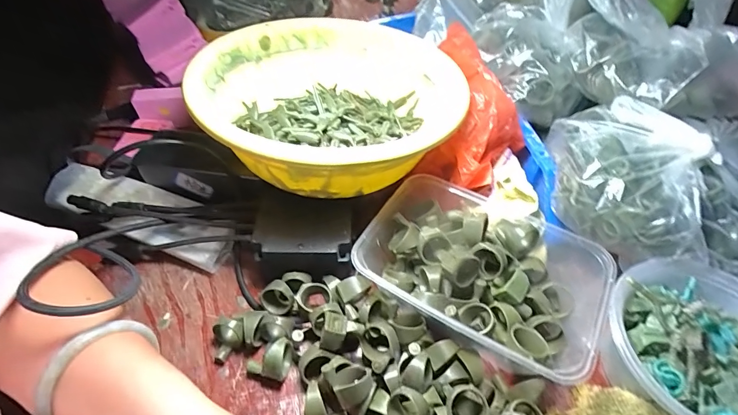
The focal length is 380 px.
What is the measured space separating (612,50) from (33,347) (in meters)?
0.46

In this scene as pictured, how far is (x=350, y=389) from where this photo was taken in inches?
9.64

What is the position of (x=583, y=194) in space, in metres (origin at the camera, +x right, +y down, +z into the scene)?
(0.158, -0.009, 0.284)

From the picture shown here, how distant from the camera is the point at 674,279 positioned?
271mm

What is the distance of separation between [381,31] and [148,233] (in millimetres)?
305

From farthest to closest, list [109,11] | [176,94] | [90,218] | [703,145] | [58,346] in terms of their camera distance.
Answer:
[109,11]
[176,94]
[90,218]
[703,145]
[58,346]

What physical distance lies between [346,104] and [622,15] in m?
0.23

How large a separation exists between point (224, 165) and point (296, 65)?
0.14 metres

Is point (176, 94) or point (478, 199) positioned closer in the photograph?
point (478, 199)

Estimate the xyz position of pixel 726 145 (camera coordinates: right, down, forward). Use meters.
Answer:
(0.252, -0.044, 0.271)

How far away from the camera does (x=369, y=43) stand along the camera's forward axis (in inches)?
16.48

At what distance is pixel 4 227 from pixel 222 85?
18.9 centimetres

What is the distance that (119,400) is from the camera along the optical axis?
208mm

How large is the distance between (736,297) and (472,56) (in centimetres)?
27.3

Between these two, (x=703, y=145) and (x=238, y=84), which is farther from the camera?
(x=238, y=84)

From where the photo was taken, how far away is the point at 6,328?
0.23m

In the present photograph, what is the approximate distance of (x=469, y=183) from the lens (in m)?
0.32

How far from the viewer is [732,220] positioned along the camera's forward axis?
268 mm

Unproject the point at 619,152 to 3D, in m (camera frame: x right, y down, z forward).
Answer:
(0.181, -0.040, 0.277)

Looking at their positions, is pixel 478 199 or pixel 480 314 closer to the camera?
pixel 480 314

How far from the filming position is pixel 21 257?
9.48 inches

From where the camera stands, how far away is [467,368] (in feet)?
0.87

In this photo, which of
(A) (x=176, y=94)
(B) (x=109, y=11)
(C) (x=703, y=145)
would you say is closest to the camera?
(C) (x=703, y=145)
